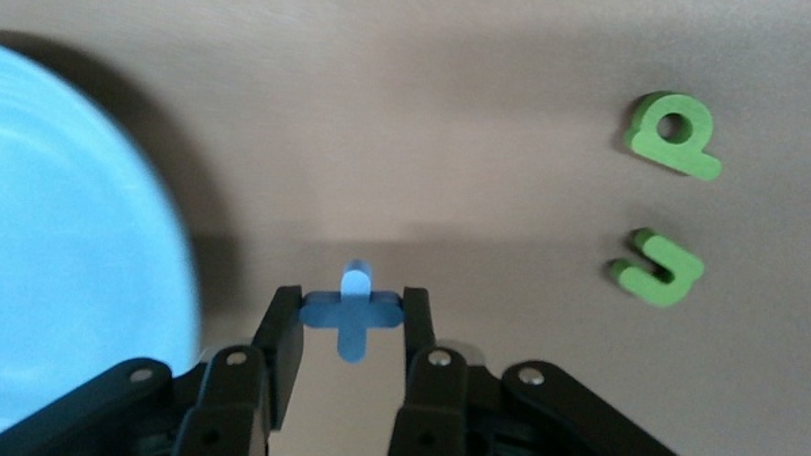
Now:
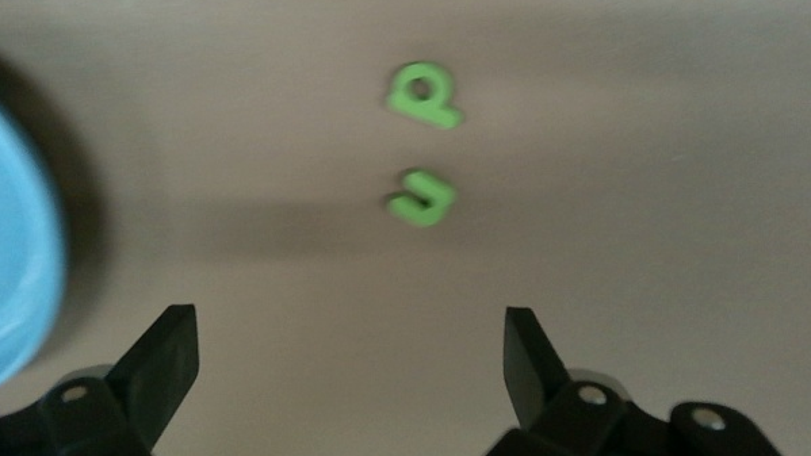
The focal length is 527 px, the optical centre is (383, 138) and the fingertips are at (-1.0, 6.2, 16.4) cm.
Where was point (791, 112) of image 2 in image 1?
out of view
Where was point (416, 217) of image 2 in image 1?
[648, 294]
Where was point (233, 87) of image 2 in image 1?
[419, 117]
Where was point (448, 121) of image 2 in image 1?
[706, 171]
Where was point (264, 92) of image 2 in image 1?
[460, 125]
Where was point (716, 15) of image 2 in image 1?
out of view
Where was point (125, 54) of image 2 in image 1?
[283, 75]
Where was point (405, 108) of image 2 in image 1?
[649, 152]
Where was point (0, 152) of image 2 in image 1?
[116, 179]
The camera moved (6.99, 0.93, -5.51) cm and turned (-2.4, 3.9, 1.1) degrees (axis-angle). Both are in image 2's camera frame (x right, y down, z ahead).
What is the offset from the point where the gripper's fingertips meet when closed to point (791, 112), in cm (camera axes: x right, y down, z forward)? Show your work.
Same point in image 1: out of view, so can't triangulate
Depth by eye ≈ 24.1 cm
Right of the camera ≈ 18.9 cm
Down from the camera ≈ -1.2 cm
Offset = (right, down, depth) − fingertips = (18.9, -1.2, 24.1) − (-1.0, 6.2, 16.4) = (19.9, -7.4, 7.7) cm
Is that point where the fingertips would close? no
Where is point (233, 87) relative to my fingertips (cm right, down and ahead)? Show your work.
Same point in image 1: (419, 117)
Lens distortion: small
Without the rotation = (419, 117) rotated by (2.4, -3.9, -1.1) degrees = (382, 95)
Disparity in x = 382 − 233 = 149 px
Pixels from centre = 382 − 383 = -1 px
Depth = (focal length × move right − pixels from centre × move ahead) ÷ disparity = (527 × 6.99 − (-1) × (-5.51)) ÷ 149 = (3683.73 − 5.51) ÷ 149 = 3678.22 ÷ 149 = 24.7 cm
Right of the camera = (x − centre x) × depth ÷ focal length = (233 − 383) × 24.7 ÷ 527 = -7.0 cm
Down from the camera = (y − centre y) × depth ÷ focal length = (87 − 138) × 24.7 ÷ 527 = -2.4 cm
Offset = (right, down, depth) − fingertips = (-7.0, -2.4, 24.7) − (-1.0, 6.2, 16.4) = (-6.0, -8.6, 8.3) cm
Is that point where the fingertips would close? no
